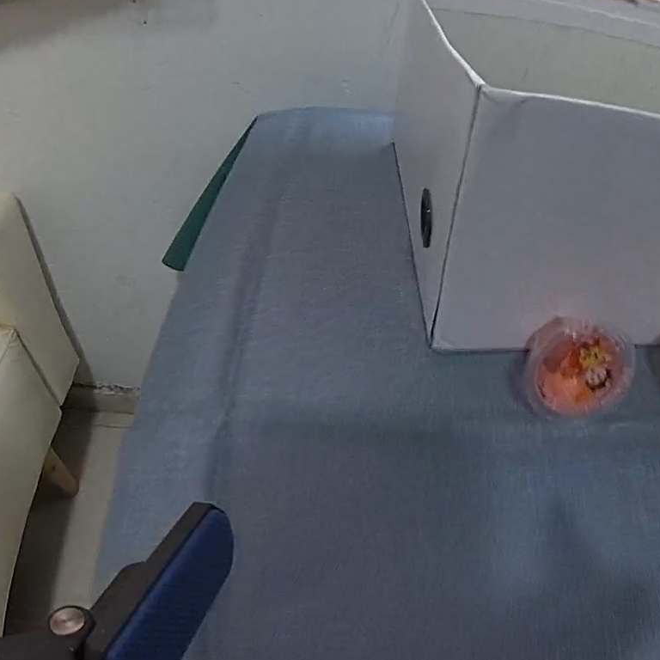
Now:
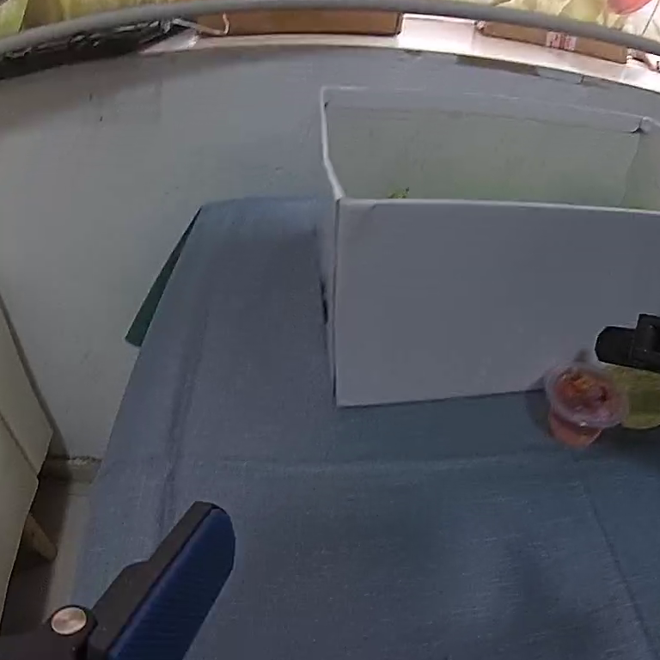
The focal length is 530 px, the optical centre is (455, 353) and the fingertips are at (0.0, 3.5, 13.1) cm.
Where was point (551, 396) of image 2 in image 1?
out of view
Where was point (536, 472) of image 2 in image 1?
out of view
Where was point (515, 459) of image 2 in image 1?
[641, 425]
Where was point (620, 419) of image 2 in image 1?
out of view
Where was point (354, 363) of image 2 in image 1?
[463, 293]
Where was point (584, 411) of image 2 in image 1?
out of view
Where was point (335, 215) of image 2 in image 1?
[473, 105]
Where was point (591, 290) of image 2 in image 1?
out of view
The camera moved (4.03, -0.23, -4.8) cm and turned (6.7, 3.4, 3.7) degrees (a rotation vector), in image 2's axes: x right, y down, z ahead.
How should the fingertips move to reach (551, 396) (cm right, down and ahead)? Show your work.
Same point in image 1: out of view, so can't triangulate
Depth by eye ≈ 26.8 cm
Right of the camera = (x - centre x) * depth / focal length = (551 - 455) * 26.8 / 530 = 4.9 cm
Down from the camera = (y - centre y) * depth / focal length = (396 - 353) * 26.8 / 530 = 2.2 cm
Offset = (right, down, depth) - fingertips = (4.9, 2.2, 26.8) - (0.0, 3.5, 13.1) = (4.9, -1.3, 13.7) cm
Between the fingers? no
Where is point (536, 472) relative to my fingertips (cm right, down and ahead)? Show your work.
Same point in image 1: out of view, so can't triangulate
Depth by eye ≈ 26.6 cm
Right of the camera ≈ 4.2 cm
Down from the camera ≈ 6.1 cm
Offset = (right, down, depth) - fingertips = (4.2, 6.1, 26.6) - (0.0, 3.5, 13.1) = (4.2, 2.6, 13.5) cm
Between the fingers? no
